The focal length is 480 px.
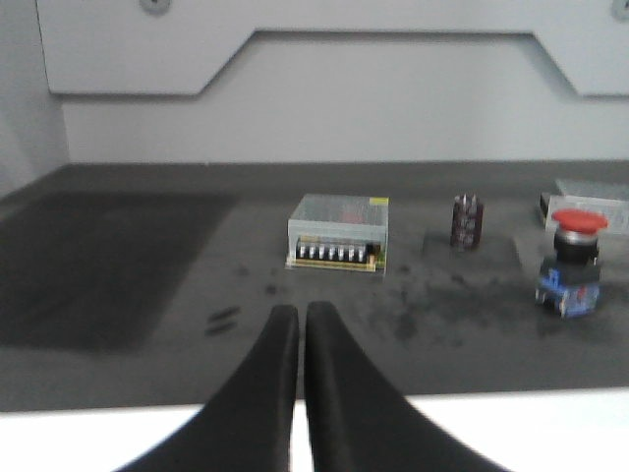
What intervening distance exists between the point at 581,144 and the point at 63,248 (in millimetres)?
982

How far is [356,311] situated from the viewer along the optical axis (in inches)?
15.38

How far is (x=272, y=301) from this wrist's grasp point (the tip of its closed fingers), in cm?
28.8

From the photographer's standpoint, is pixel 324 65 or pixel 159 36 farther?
pixel 324 65

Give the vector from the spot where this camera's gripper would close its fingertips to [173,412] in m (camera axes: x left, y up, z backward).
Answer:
(0.066, -0.070, -0.127)

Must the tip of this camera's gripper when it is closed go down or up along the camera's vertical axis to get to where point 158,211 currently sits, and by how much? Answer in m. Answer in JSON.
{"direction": "up", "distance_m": 0.034}

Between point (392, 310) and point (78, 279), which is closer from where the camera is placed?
point (392, 310)

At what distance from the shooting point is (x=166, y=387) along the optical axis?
0.978 ft

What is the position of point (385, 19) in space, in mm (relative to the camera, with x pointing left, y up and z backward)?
(-146, 349, -870)

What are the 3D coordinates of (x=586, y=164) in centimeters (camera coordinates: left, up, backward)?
(-56.0, 10.0, -97.2)

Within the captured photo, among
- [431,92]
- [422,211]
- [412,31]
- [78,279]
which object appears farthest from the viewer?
[431,92]

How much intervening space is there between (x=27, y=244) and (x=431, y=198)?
53.0cm

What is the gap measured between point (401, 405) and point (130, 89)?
0.899 meters

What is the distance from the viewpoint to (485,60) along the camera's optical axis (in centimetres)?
93.3

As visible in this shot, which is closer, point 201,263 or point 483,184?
point 201,263

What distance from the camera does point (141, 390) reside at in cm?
29.6

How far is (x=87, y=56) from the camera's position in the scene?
846mm

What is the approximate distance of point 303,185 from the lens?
2.589ft

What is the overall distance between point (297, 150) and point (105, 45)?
15.28 inches

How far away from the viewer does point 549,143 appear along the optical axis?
3.300ft

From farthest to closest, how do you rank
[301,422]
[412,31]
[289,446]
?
[412,31] > [301,422] > [289,446]

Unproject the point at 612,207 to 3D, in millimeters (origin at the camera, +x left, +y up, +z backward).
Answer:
(-353, 8, -560)

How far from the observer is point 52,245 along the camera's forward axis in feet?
1.729

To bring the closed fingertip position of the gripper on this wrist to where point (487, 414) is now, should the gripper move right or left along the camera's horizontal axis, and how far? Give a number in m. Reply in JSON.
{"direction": "right", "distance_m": 0.090}

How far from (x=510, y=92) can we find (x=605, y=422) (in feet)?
2.761

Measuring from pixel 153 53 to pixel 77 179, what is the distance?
254mm

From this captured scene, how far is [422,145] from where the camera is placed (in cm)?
98.5
